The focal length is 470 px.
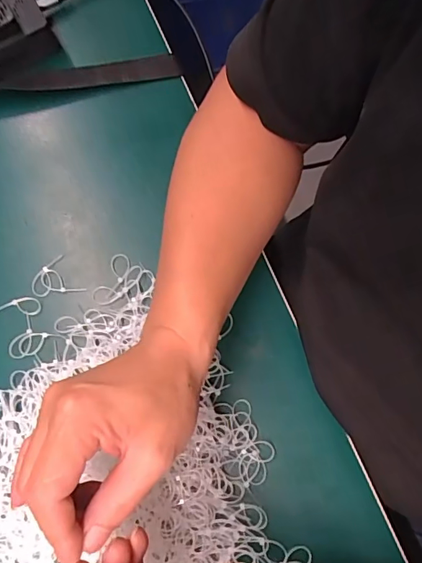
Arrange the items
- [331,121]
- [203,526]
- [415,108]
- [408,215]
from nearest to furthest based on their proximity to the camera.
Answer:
1. [415,108]
2. [408,215]
3. [331,121]
4. [203,526]

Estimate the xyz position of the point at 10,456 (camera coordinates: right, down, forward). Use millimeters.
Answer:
(-147, 129, 343)

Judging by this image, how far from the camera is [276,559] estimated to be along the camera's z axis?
0.327 metres

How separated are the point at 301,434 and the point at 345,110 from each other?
0.230 meters

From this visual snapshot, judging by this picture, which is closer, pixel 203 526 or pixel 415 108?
pixel 415 108

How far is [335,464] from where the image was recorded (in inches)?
13.44

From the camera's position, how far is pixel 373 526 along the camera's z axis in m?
0.327

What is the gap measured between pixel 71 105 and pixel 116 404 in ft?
0.979

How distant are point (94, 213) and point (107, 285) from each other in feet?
0.217

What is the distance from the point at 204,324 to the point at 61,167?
0.712 feet

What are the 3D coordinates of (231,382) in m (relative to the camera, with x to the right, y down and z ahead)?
(0.016, 0.079, 0.364)

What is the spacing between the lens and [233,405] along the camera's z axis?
35.9 cm

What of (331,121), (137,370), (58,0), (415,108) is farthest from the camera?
(58,0)

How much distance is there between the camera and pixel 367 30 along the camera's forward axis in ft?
0.750

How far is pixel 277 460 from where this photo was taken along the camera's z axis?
0.345 metres

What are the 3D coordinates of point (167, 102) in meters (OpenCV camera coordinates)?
(-0.039, -0.161, 0.430)

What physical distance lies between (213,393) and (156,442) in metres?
0.113

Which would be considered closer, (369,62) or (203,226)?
(369,62)

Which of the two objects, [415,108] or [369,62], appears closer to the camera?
[415,108]

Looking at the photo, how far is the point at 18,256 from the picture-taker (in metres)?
0.394

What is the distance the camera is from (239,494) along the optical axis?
341mm

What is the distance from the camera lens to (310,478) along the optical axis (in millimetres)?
341

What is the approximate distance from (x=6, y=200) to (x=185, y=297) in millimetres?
210
